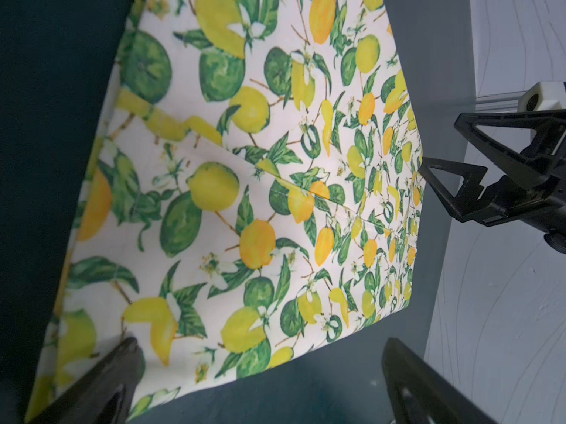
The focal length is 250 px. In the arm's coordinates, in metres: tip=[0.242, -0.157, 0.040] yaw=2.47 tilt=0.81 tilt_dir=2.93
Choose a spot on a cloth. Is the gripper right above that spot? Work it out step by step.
Cloth: at (242, 250)
Spot straight below the gripper: (212, 324)
Gap right in the picture ~ 0.020 m
Gap up in the picture ~ 0.030 m
Picture right, in the arm's axes = (cos(yaw), sin(yaw)) = (cos(2.47), sin(2.47)) = (-0.783, 0.622)
Picture up, in the arm's axes = (-sin(yaw), cos(yaw)) = (-0.622, -0.783)
Move = gap right * picture right + gap up * picture up = 0.020 * (-0.783, 0.622) + 0.030 * (-0.622, -0.783) = (-0.034, -0.011) m
Goal = tip + move = (0.242, -0.157) + (-0.034, -0.011) = (0.208, -0.168) m
Distance to move = sqrt((-0.034)**2 + (-0.011)**2) = 0.036 m
Lined up (within 0.02 m)? 0.036 >= 0.02, so no
